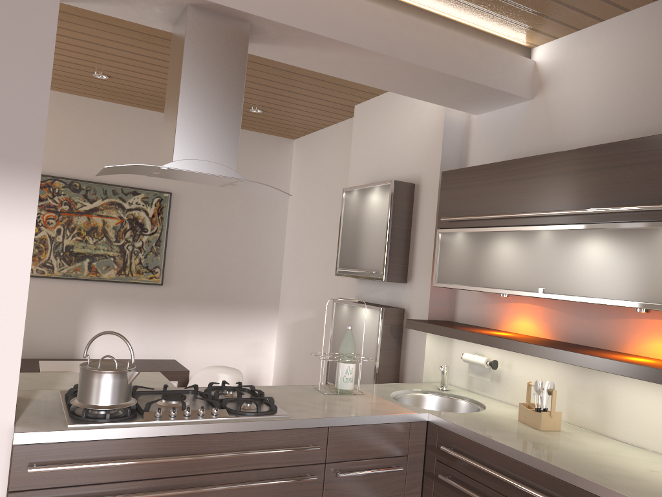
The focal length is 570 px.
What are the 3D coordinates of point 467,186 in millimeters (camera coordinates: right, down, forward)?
(664, -303, 2783)

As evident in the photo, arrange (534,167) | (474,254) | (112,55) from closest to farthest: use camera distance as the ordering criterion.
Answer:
(534,167), (474,254), (112,55)

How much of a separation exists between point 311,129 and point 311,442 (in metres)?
3.31

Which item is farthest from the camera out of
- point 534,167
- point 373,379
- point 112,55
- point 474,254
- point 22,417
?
point 112,55

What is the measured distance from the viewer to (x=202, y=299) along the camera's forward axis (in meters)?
5.08

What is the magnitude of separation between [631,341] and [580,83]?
1180 millimetres

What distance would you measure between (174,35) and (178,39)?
0.11 metres

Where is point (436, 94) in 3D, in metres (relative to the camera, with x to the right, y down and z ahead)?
(0.54, -0.79, 2.93)

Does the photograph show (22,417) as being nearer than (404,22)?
Yes

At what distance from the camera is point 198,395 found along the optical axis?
95.3 inches

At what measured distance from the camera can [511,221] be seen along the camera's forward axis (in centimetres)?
251

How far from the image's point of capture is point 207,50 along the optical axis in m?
2.18

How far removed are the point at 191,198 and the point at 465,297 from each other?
2.79 meters

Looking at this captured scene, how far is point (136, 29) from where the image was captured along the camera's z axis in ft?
10.3

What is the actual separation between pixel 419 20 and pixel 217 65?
96 cm

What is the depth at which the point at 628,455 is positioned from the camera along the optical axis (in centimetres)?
210

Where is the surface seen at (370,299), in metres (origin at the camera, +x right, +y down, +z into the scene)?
(0.26, 0.33, 3.76)

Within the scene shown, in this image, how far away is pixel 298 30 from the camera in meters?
2.30

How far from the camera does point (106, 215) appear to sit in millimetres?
4685

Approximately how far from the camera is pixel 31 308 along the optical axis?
445 centimetres

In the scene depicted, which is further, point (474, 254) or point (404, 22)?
point (474, 254)

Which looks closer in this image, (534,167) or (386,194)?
(534,167)

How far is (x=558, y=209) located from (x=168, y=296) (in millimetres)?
3561
